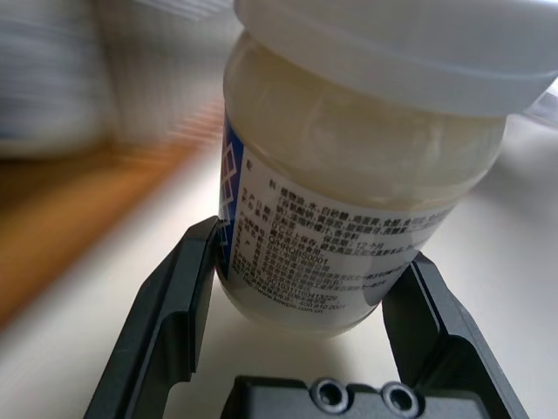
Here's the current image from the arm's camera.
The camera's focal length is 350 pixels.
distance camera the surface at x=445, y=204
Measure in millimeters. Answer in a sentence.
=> The range from the camera to the surface at x=445, y=204 is 63 mm.
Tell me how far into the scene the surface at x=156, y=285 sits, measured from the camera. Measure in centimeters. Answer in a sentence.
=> Seen from the camera, the surface at x=156, y=285 lies at a depth of 7.4 cm.
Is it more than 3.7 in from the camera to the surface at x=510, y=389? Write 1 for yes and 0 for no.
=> 0
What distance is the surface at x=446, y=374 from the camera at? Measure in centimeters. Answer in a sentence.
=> The z-distance from the camera to the surface at x=446, y=374 is 7.3 cm.
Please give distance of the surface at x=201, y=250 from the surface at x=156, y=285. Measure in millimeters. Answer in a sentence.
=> The 3D distance between the surface at x=201, y=250 and the surface at x=156, y=285 comes to 14 mm.
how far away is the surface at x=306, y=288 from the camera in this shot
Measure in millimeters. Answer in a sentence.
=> The range from the camera to the surface at x=306, y=288 is 76 mm.
